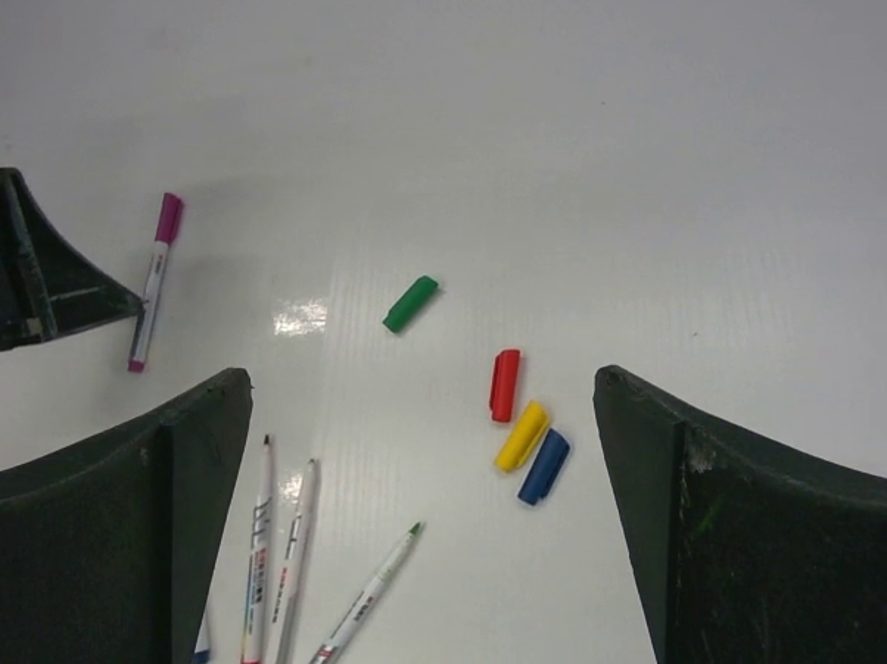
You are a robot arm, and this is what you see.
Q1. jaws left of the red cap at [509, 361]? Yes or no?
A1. Yes.

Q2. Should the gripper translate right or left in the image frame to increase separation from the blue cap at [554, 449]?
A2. left

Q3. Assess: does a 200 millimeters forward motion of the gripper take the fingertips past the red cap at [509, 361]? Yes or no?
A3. Yes.

